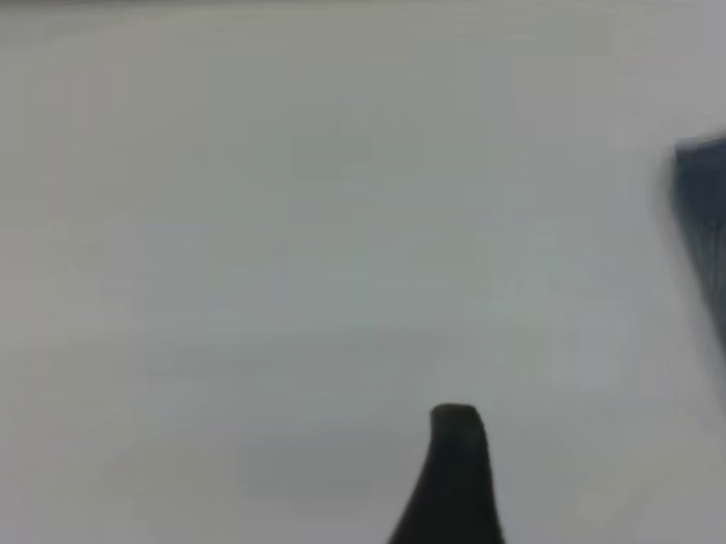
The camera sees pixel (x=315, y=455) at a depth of 456 millimeters.
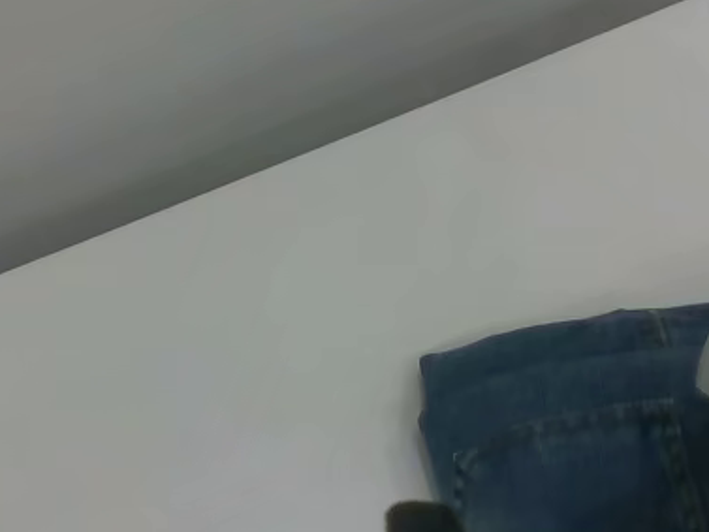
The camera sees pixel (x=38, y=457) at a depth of 590 millimeters.
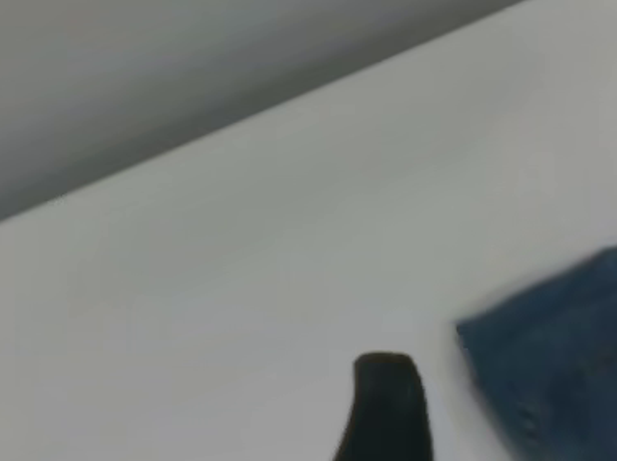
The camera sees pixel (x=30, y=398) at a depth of 630 millimeters.
